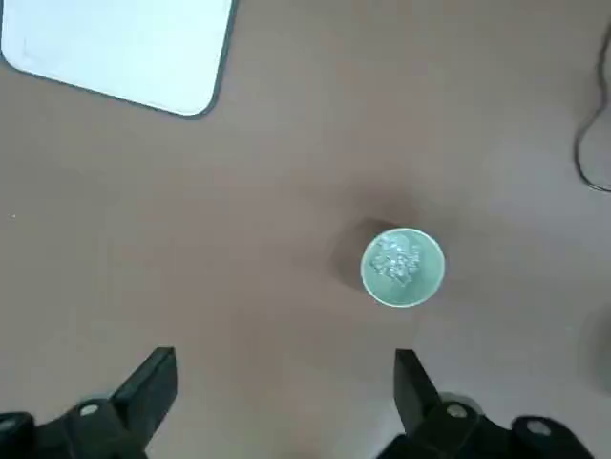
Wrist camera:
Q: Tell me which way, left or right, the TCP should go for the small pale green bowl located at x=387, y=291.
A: right
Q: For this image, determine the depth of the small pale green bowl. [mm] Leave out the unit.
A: 571
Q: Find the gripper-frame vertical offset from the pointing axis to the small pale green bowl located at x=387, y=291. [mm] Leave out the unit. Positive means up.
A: -88
